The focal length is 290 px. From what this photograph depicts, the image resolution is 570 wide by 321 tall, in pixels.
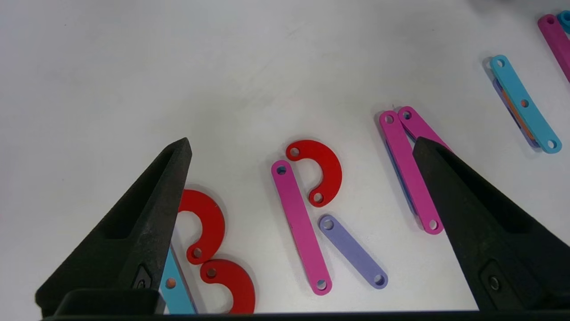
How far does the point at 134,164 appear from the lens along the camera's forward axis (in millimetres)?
280

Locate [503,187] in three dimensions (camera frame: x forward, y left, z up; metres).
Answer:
(0.301, -0.235, -0.031)

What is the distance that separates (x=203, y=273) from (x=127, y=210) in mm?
203

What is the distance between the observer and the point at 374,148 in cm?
29.8

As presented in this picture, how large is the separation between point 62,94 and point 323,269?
1.017 feet

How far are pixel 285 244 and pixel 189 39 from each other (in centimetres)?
23.5

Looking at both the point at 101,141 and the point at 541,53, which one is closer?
the point at 101,141

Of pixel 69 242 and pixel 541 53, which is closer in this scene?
pixel 69 242

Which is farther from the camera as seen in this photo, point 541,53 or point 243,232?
point 541,53

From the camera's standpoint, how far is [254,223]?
0.913 feet

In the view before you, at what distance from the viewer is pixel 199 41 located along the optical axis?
0.305 m

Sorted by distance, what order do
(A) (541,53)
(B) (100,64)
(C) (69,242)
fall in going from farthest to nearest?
1. (A) (541,53)
2. (B) (100,64)
3. (C) (69,242)

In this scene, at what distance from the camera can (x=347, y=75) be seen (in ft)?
1.012

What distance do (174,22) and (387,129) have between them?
0.826ft

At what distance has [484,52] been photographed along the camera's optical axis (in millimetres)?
324

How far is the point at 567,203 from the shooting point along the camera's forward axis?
0.303 m

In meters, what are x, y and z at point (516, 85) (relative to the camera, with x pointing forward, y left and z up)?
(0.308, -0.254, 0.079)

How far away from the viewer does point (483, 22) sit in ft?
1.082

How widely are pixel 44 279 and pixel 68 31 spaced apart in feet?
0.810

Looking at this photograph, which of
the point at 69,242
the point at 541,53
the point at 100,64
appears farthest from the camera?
the point at 541,53

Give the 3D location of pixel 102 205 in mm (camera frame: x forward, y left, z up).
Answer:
(272, 171, -45)

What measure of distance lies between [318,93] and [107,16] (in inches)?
9.47

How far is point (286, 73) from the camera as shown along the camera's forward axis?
0.305 metres
